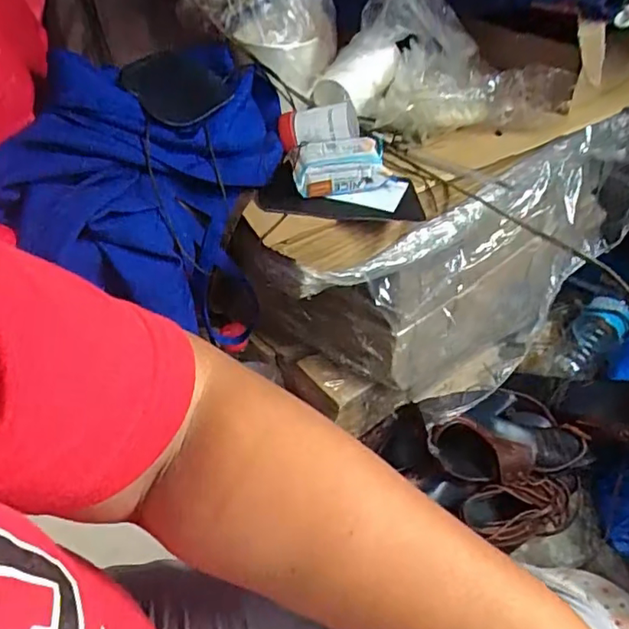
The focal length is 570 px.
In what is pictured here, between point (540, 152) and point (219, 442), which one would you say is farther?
point (540, 152)

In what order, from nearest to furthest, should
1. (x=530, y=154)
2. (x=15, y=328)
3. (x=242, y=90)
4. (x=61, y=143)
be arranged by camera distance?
(x=15, y=328) < (x=61, y=143) < (x=242, y=90) < (x=530, y=154)

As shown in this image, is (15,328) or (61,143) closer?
(15,328)

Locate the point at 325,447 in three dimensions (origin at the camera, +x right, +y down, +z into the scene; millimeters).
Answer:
(5, 56, 239)

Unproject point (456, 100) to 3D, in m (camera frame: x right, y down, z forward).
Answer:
(0.138, -0.208, 0.556)

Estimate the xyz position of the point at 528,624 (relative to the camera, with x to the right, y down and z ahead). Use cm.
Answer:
(8.3, 12.1, 22.2)

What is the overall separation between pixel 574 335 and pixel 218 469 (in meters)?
0.822

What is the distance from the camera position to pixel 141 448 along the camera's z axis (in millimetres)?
222

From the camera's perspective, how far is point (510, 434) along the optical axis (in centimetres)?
76.0

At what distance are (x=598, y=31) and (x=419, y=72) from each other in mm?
165

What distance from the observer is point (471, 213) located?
557mm

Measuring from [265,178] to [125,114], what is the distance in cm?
13.1

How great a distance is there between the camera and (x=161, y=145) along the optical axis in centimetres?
48.9

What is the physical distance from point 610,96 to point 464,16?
0.179 meters

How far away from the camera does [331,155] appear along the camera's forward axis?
50.3cm

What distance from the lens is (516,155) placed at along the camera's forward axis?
0.579 m

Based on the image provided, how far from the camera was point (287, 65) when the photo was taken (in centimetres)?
57.3

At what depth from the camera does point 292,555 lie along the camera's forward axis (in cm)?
22.6

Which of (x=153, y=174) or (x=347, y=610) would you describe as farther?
(x=153, y=174)

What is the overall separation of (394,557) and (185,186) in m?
0.379

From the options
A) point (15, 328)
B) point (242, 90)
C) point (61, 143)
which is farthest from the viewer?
point (242, 90)

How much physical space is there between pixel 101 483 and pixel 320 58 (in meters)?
0.494

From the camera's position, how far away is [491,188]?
56.4cm
